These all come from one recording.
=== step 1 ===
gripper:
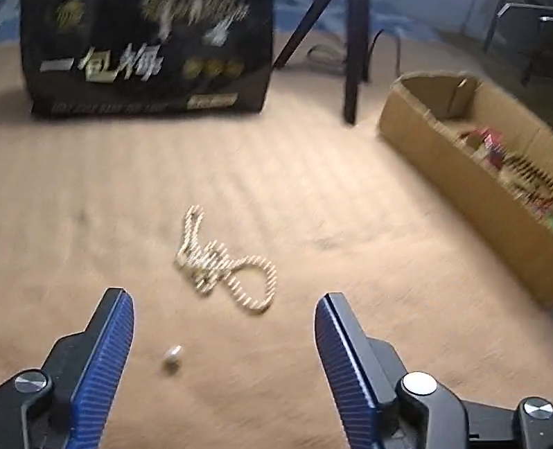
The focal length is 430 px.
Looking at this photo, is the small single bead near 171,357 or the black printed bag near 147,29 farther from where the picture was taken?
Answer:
That's the black printed bag.
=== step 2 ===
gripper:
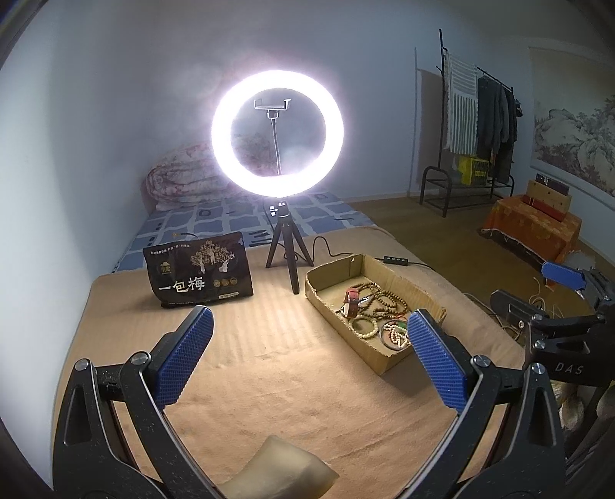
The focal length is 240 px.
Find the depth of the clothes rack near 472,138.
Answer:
The camera is 168.6 cm from the clothes rack near 472,138.
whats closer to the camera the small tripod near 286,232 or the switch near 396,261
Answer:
The nearer one is the small tripod.
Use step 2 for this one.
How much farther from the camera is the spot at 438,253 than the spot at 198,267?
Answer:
It's 83.0 cm deeper.
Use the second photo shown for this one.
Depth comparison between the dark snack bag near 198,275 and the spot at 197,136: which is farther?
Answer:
The spot at 197,136, I'd say.
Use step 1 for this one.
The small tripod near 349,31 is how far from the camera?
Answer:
41.7 cm, roughly.
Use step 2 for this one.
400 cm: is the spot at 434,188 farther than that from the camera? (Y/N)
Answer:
N.
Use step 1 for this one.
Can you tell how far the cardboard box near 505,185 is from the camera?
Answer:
Roughly 30.5 cm from the viewpoint.
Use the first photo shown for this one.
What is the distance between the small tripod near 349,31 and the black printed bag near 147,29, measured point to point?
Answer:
Best guess: 21.0 cm.
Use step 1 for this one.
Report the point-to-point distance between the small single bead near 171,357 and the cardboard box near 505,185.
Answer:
27.3 cm or so.
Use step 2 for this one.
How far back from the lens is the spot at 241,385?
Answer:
Estimated at 32.3 cm.
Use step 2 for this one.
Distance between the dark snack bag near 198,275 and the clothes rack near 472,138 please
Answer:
The distance is about 240.8 cm.
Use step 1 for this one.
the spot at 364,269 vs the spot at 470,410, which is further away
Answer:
The spot at 364,269, by depth.
